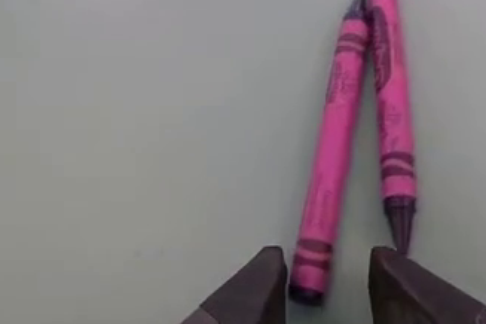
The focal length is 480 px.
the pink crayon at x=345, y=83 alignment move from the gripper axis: Right 0.6 centimetres and up 3.8 centimetres.
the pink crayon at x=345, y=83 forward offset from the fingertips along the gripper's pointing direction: 3.2 centimetres.
